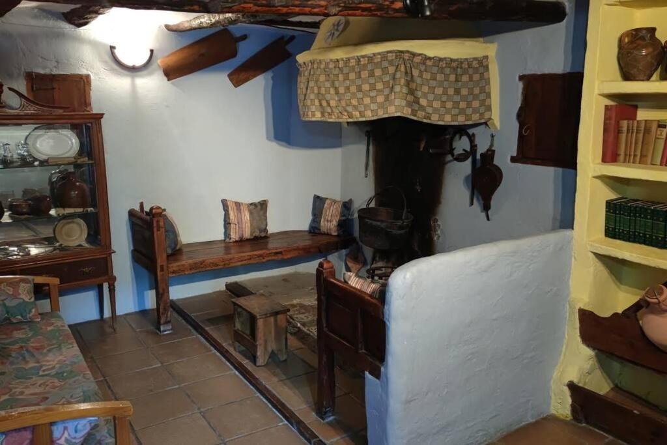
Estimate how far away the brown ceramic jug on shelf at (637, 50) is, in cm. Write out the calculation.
Edges: (640, 27), (640, 81)
Physical size ≈ 26.5 cm
Apparent size = 81 − 27 = 54 px
Focal length ≈ 560 px
Distance from the camera = focal length × physical size ÷ apparent size = 560 × 26.5 ÷ 54 = 274.8 cm
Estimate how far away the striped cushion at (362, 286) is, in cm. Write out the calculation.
Edges: (343, 274), (379, 291)
Physical size ≈ 21.5 cm
Apparent size = √((379 − 343)² + (291 − 274)²) = 40 px
Distance from the camera = focal length × physical size ÷ apparent size = 560 × 21.5 ÷ 40 = 301.0 cm
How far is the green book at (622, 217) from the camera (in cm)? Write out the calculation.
Edges: (623, 196), (622, 236)
Physical size ≈ 20.8 cm
Apparent size = √((623 − 622)² + (236 − 196)²) = 40 px
Distance from the camera = focal length × physical size ÷ apparent size = 560 × 20.8 ÷ 40 = 291.2 cm
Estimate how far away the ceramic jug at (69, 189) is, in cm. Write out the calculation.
Edges: (51, 190), (89, 190)
Physical size ≈ 28.0 cm
Apparent size = 89 − 51 = 38 px
Distance from the camera = focal length × physical size ÷ apparent size = 560 × 28.0 ÷ 38 = 412.6 cm
